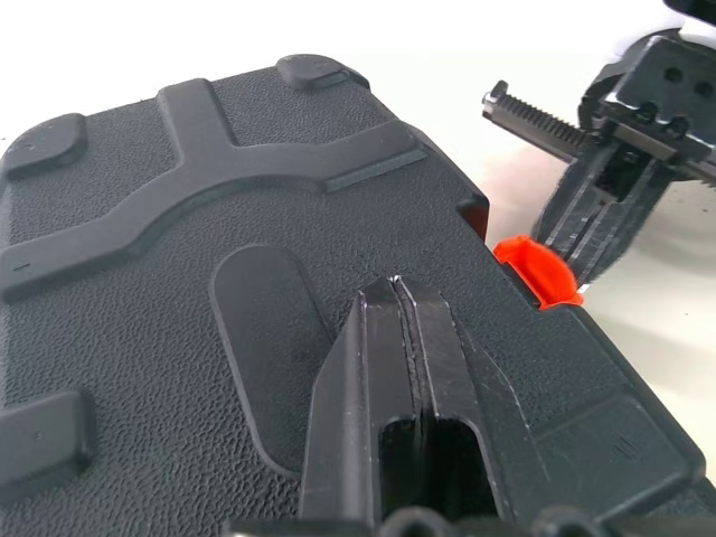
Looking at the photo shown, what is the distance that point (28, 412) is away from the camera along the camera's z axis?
0.304 ft

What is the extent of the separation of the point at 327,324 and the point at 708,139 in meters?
0.123

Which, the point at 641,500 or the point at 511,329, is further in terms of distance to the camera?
the point at 511,329

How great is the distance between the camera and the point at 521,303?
0.354ft

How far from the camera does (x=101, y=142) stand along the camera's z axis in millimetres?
150

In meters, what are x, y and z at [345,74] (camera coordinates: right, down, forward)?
(-0.004, -0.073, 0.163)

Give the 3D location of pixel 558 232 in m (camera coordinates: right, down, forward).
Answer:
(0.065, -0.013, 0.141)

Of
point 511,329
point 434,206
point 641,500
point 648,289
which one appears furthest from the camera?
point 648,289

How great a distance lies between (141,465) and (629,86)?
0.539 ft

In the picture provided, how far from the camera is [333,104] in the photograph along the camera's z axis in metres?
0.154

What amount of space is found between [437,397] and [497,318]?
0.168 feet

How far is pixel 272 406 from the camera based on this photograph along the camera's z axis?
0.091m

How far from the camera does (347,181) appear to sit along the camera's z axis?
0.130m

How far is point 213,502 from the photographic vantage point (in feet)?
0.270

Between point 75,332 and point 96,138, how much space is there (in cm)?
8.0

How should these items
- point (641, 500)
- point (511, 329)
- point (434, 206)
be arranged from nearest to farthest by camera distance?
point (641, 500)
point (511, 329)
point (434, 206)

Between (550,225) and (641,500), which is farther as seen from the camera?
(550,225)

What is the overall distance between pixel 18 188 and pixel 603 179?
19.0 cm

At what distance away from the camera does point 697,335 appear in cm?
15.4

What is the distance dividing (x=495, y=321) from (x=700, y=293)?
11.1 centimetres

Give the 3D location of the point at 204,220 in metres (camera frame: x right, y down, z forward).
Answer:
(-0.043, -0.014, 0.124)

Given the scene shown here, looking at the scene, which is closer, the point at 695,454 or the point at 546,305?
the point at 695,454

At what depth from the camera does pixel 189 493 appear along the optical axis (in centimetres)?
8.3
